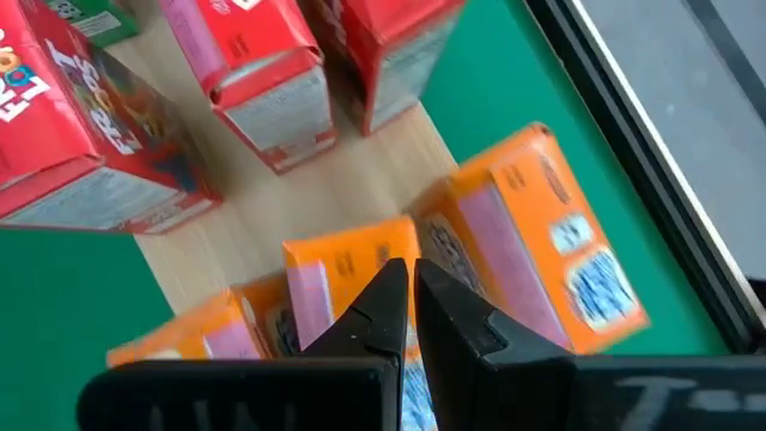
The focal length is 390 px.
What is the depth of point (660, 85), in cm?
124.9
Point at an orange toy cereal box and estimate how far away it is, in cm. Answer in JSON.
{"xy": [237, 327], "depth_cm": 11.5}
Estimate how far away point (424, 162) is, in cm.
24.9
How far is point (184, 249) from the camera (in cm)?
23.5
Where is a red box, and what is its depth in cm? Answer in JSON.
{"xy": [245, 40], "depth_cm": 12.0}
